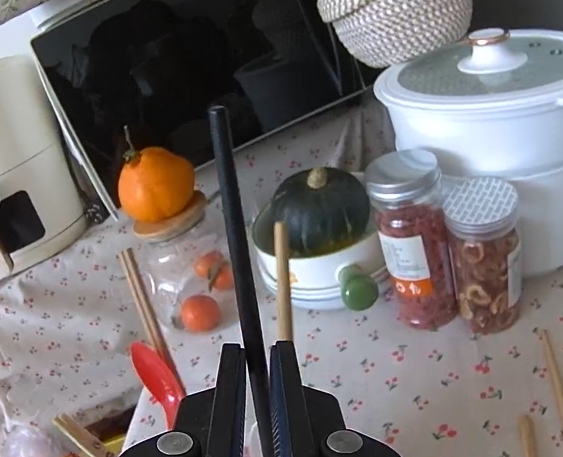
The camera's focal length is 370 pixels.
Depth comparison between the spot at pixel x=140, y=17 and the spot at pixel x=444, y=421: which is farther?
the spot at pixel x=140, y=17
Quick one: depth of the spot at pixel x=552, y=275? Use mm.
approx. 362 mm
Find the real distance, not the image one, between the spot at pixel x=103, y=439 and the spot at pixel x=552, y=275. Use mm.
approx. 663 mm
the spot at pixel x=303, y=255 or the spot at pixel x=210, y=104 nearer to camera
the spot at pixel x=303, y=255
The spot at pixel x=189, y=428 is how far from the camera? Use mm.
approx. 87 mm
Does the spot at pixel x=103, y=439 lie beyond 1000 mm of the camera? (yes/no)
no
